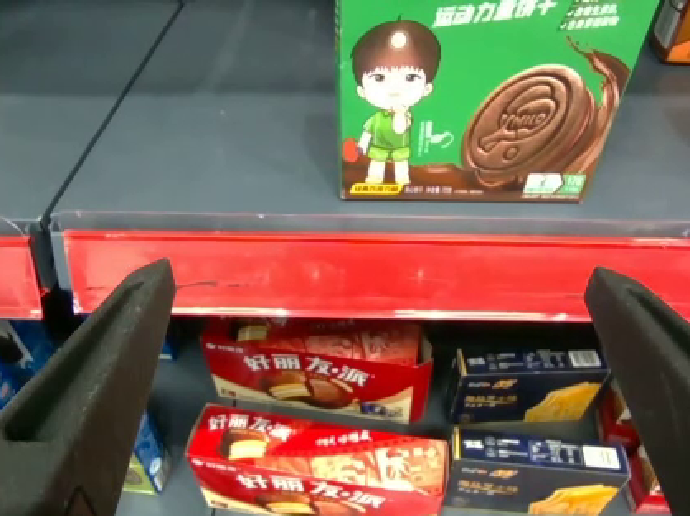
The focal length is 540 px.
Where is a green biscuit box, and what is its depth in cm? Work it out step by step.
Location: (482, 83)
Endpoints: (340, 101), (619, 101)
Apparent size = 619 - 340 = 279 px
Actual size ~ 10.9 cm
Distance from the camera = focal length * actual size / apparent size = 540 * 10.9 / 279 = 21.1 cm
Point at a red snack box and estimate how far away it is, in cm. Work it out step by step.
Location: (299, 470)
Endpoints: (186, 453), (442, 493)
Apparent size = sqrt((442 - 186)**2 + (493 - 453)**2) = 259 px
Actual size ~ 23.1 cm
Distance from the camera = focal length * actual size / apparent size = 540 * 23.1 / 259 = 48.2 cm
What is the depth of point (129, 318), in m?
0.100
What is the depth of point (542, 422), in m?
0.611
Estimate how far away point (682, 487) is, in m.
0.087
